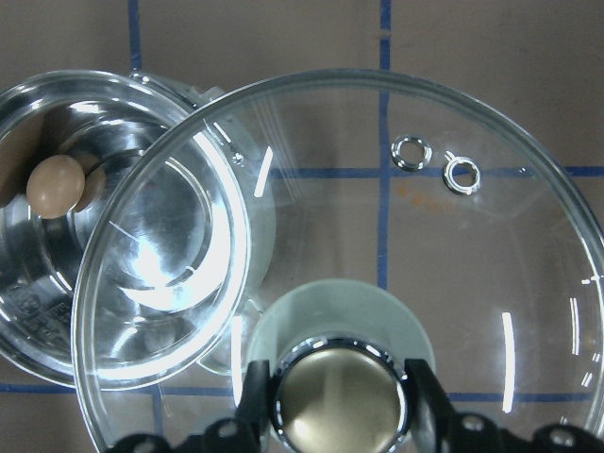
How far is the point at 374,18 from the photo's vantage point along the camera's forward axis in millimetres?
410

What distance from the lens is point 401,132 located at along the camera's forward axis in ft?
1.353

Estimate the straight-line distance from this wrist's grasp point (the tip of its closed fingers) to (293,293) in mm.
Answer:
38

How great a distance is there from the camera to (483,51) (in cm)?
40.9

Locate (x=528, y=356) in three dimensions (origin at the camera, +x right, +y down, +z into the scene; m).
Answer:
(0.234, 0.141, 0.462)

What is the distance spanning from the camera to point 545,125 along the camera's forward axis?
0.417m

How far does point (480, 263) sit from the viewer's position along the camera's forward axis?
17.38 inches

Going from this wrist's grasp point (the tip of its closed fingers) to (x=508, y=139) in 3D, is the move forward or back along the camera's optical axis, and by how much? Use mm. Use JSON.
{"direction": "forward", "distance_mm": 42}

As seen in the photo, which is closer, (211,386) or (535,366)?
(211,386)

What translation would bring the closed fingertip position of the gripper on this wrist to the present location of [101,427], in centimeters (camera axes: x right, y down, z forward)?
(-10.6, 3.4, 4.0)

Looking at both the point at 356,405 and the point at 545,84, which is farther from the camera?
the point at 545,84

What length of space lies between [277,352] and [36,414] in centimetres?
47.4

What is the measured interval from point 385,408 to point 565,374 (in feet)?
1.298

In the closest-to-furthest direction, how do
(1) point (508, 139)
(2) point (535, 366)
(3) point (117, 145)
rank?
(1) point (508, 139) → (3) point (117, 145) → (2) point (535, 366)

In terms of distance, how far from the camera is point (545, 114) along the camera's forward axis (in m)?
0.415

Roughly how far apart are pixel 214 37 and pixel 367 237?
245 mm

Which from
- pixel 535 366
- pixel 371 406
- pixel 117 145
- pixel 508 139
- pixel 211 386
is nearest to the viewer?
pixel 371 406

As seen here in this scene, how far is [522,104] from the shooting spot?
0.415m

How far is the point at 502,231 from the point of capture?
43.8 centimetres

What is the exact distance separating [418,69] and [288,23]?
131 mm

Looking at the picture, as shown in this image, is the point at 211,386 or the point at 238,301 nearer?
the point at 238,301

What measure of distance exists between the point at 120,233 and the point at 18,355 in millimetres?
206

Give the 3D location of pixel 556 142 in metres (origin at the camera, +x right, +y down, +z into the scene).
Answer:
(0.239, -0.078, 0.419)

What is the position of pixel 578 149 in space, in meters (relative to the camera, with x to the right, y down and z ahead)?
(0.260, -0.071, 0.419)

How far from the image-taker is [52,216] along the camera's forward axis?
382 mm

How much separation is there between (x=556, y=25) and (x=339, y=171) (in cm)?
24.2

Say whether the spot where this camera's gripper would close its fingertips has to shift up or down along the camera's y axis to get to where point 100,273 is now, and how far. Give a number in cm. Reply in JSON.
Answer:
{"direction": "up", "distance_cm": 3.7}
